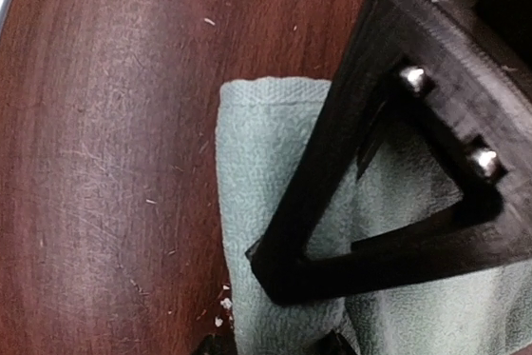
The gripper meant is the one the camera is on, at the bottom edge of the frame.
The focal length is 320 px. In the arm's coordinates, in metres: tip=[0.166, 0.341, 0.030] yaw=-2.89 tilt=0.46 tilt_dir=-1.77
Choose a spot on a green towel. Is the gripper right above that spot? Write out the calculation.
Green towel: at (427, 336)
Where the gripper would land: (273, 349)
Offset right in the image ≈ 0.063 m
Offset up in the image ≈ -0.009 m (as if seen from straight overhead; perspective puts the point's pixel above the landing spot)
Image right, in the arm's axes = (cos(yaw), sin(yaw)) = (cos(-2.89), sin(-2.89)) = (-0.969, -0.249)
Image up, in the arm's axes = (-sin(yaw), cos(yaw)) = (0.249, -0.969)
Move = offset right · image right + offset up · image up = 0.063 · (-0.969, -0.249) + (-0.009) · (0.249, -0.969) = (-0.063, -0.007) m
New position = tip + move = (0.166, 0.341) + (-0.063, -0.007) = (0.103, 0.334) m
Distance to move = √((-0.063)² + (-0.007)²) = 0.063 m
Lined up (within 0.02 m)? 0.063 ≥ 0.02, so no
